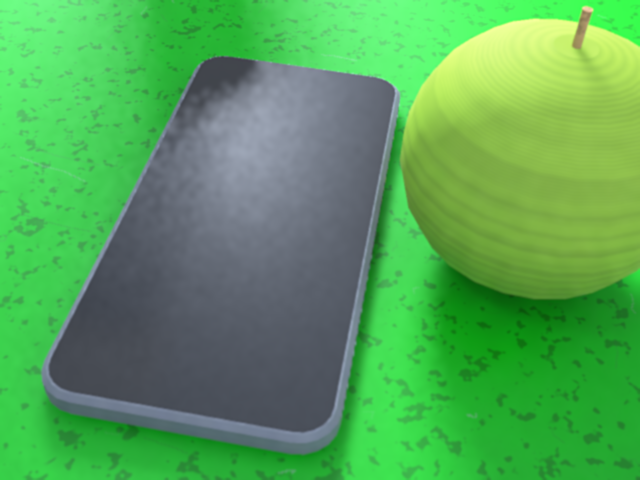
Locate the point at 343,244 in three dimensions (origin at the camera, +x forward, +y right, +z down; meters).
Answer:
(0.243, 0.007, 0.001)

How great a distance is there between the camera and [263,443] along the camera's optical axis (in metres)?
0.20

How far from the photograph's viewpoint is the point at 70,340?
21.3 cm

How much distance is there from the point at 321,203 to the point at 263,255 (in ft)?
0.09

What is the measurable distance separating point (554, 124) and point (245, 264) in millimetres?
93

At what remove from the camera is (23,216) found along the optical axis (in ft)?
0.84

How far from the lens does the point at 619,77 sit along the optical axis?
0.20m

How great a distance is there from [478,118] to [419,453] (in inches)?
3.27

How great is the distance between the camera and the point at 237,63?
0.31 metres

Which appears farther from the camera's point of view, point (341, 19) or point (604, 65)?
point (341, 19)

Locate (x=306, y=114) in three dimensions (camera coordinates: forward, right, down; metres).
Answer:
(0.288, -0.005, -0.043)

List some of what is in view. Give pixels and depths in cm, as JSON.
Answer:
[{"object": "phone", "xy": [237, 262], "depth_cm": 23.6}]

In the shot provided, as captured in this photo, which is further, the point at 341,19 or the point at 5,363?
the point at 341,19

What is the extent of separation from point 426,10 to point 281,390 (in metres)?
0.21

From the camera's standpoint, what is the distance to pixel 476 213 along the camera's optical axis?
0.671ft

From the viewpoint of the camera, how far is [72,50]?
0.32 meters

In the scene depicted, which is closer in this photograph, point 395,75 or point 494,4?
point 395,75

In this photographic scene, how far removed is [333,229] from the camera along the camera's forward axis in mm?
247
